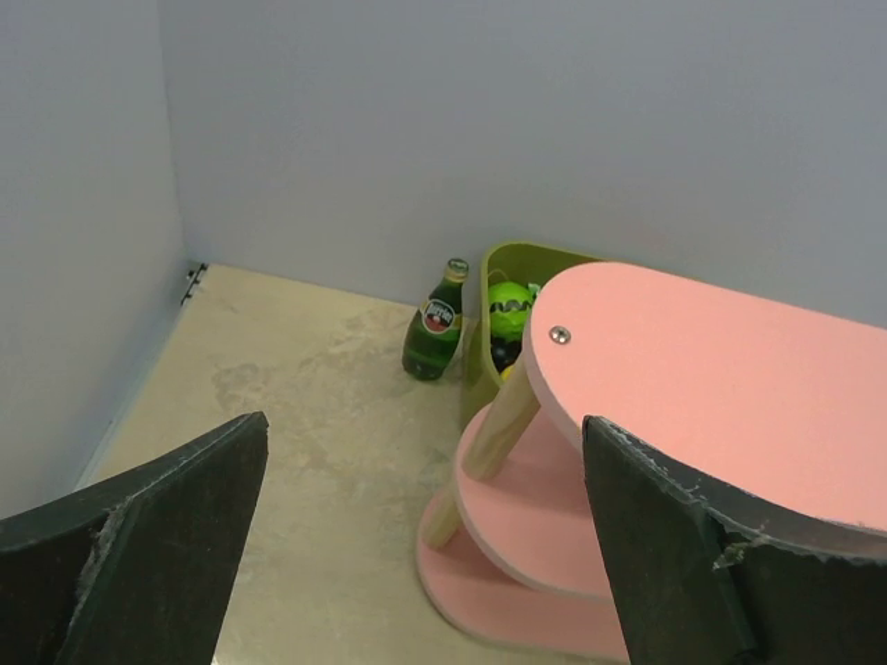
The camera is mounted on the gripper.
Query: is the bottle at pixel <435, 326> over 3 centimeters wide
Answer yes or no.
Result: yes
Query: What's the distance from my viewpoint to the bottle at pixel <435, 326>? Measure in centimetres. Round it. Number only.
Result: 65
